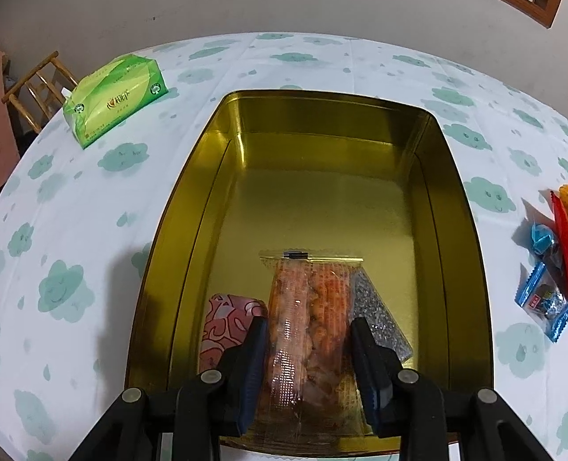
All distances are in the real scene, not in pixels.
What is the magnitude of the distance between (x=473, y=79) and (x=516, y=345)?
470 mm

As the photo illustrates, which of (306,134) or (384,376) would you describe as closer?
(384,376)

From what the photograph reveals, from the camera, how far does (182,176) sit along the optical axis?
0.515ft

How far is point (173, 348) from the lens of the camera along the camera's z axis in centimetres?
14.9

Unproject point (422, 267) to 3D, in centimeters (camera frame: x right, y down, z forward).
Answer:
(9.7, 2.5, 17.3)

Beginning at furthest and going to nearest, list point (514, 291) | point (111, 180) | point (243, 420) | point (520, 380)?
point (111, 180) → point (514, 291) → point (520, 380) → point (243, 420)

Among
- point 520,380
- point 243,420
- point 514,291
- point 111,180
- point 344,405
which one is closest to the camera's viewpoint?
point 243,420

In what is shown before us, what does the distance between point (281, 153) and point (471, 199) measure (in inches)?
6.94

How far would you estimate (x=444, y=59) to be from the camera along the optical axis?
0.395m

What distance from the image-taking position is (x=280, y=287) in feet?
0.394

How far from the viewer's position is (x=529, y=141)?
0.266 metres

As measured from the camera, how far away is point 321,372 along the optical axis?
0.307 ft

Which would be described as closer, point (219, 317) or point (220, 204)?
point (219, 317)

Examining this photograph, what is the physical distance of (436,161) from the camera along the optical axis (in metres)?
0.185

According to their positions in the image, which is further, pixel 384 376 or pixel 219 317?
pixel 219 317

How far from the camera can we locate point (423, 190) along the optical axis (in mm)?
206

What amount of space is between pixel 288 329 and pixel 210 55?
1.479ft

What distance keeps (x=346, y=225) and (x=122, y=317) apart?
0.176 m

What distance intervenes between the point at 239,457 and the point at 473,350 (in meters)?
0.146

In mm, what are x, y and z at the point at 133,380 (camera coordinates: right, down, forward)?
(-73, 67, 100)

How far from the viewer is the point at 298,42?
393 mm

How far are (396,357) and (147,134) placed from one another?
1.010ft

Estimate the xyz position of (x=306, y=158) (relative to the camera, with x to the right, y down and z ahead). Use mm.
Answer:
(19, -62, 228)
